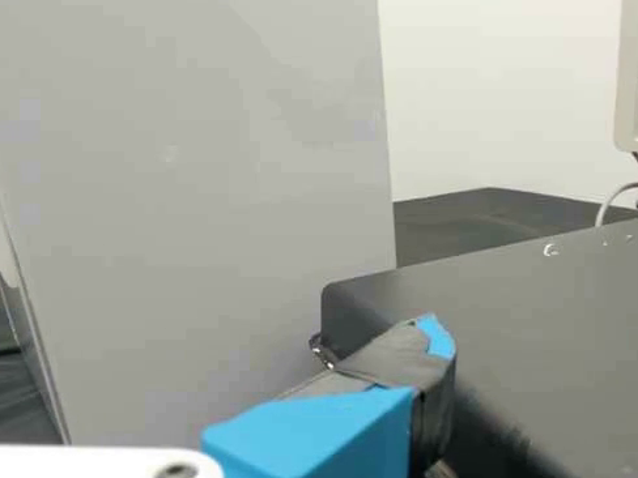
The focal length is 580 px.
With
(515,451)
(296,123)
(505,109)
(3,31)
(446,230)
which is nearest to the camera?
(515,451)

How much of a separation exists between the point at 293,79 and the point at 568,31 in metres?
0.879

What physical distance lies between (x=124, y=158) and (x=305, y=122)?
118 millimetres

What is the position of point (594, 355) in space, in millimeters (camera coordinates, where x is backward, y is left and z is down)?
(-263, -127, 54)

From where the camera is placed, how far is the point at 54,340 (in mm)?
337

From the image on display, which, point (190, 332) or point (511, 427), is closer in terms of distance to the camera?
point (511, 427)

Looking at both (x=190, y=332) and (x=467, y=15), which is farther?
(x=467, y=15)

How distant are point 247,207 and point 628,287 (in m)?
0.238

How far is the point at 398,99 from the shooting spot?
1.242 m

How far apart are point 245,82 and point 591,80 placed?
34.81 inches

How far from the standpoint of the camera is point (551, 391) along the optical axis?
0.779 feet

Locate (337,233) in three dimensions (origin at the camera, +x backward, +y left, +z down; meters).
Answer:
(-0.420, -0.014, -0.004)

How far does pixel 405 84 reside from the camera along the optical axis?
4.061ft

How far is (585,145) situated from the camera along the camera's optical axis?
42.51 inches

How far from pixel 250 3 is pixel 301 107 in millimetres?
68

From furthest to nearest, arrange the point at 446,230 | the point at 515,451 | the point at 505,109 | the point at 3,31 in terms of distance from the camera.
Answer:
the point at 505,109 → the point at 446,230 → the point at 3,31 → the point at 515,451

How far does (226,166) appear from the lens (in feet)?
1.216

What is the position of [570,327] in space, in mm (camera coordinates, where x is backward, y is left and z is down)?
(-294, -130, 46)

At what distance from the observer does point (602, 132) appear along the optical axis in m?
1.046

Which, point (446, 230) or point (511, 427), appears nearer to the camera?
point (511, 427)

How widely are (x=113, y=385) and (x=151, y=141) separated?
0.146m

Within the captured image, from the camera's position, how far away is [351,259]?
16.88 inches

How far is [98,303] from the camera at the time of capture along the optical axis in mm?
345
